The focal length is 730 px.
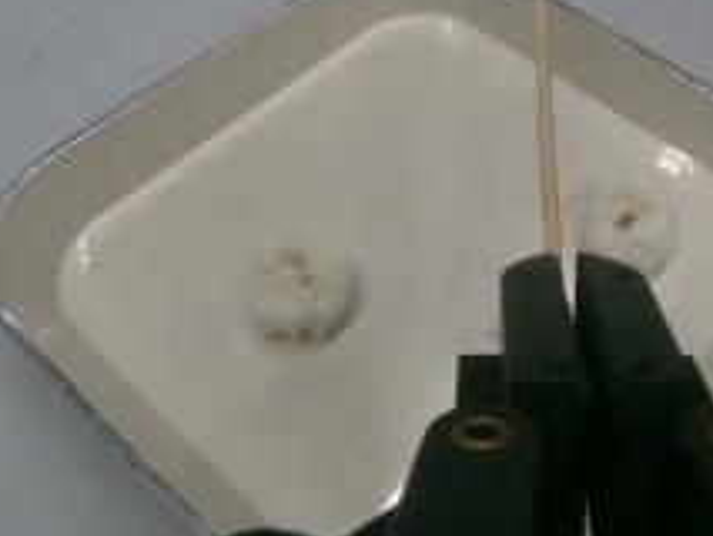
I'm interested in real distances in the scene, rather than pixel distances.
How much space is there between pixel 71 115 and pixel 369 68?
80 millimetres

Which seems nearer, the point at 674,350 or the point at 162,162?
the point at 674,350

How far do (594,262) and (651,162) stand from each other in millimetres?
100

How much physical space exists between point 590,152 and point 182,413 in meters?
0.117

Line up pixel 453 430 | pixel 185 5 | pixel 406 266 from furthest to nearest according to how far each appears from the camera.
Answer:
pixel 185 5
pixel 406 266
pixel 453 430

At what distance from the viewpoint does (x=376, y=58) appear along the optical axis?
0.210 m

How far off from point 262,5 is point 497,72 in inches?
2.98

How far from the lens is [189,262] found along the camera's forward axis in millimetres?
178

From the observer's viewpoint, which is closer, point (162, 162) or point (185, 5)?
point (162, 162)

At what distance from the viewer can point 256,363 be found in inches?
6.40

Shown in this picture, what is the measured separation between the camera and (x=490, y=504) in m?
0.060

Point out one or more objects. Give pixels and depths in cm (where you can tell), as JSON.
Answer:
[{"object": "tray", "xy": [48, 189], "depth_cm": 17.7}, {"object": "skewer", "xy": [547, 88]}]

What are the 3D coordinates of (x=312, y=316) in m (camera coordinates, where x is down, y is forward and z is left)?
(0.010, 0.157, 0.008)

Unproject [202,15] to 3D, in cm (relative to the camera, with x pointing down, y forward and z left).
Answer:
(-7.5, 22.8, 4.4)

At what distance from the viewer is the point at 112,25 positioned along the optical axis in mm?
229

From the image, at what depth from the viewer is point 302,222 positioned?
18.1 centimetres

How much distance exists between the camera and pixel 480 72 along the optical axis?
8.00 inches

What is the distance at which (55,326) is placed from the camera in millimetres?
167
